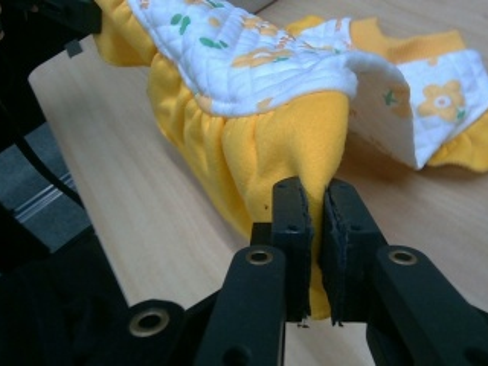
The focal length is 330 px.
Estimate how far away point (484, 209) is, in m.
0.188
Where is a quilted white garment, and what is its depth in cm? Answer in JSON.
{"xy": [249, 66], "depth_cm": 14.9}
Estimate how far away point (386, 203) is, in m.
0.206
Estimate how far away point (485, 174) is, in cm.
20.0
